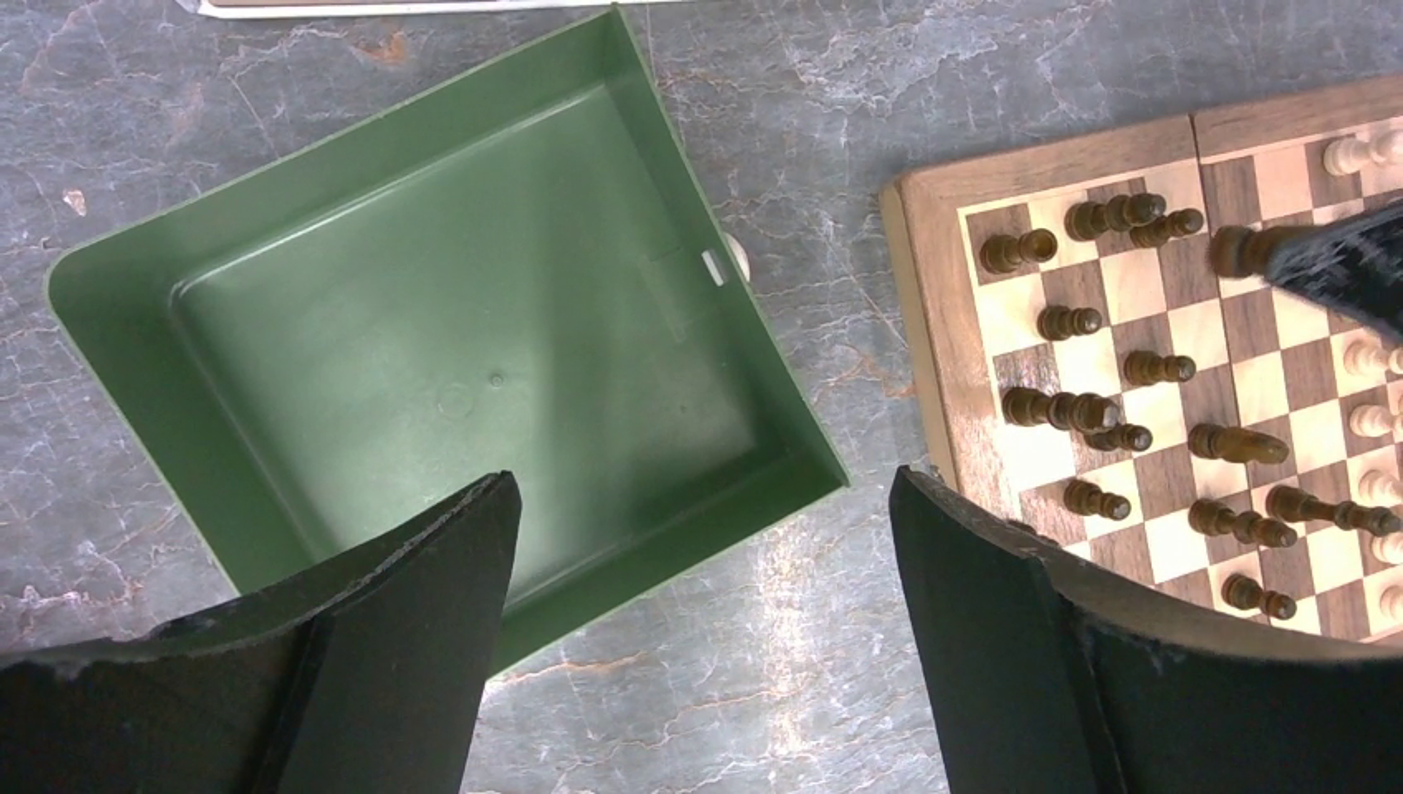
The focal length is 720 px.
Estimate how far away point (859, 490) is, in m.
0.325
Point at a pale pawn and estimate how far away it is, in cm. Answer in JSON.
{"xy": [1352, 153], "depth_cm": 32.4}
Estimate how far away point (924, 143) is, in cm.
32.2
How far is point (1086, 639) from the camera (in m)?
0.073
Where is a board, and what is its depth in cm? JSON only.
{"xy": [1230, 161], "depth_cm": 32.3}
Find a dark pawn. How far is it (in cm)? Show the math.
Pixel: (1089, 500)
Endpoints: (1064, 493), (1130, 510)
Size in the image = √((1130 − 1064)² + (510 − 493)²) = 68 px
Real size ≈ 2.7 cm
Distance = focal length × real size ÷ size in the image = 720 × 2.7 ÷ 68 = 28.6 cm
